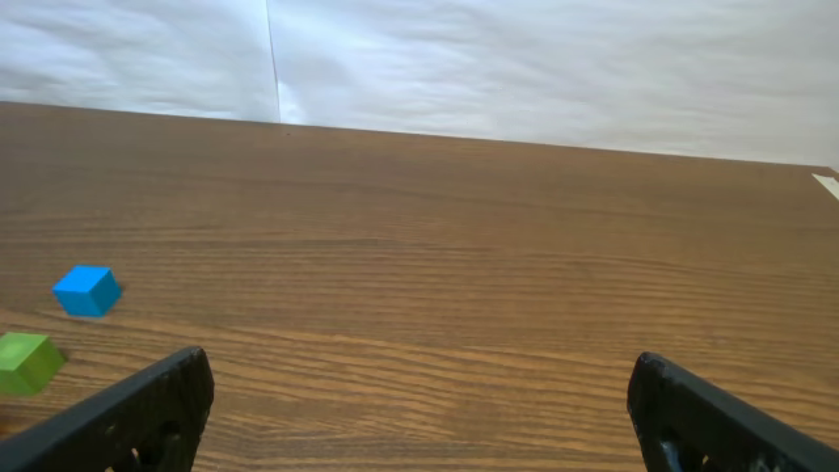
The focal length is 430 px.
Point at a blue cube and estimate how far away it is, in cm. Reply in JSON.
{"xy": [85, 290], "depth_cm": 30.5}
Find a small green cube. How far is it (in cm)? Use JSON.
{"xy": [30, 355], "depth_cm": 26.0}
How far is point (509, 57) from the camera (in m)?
0.552
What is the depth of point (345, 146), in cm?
57.2
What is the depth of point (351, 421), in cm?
26.0
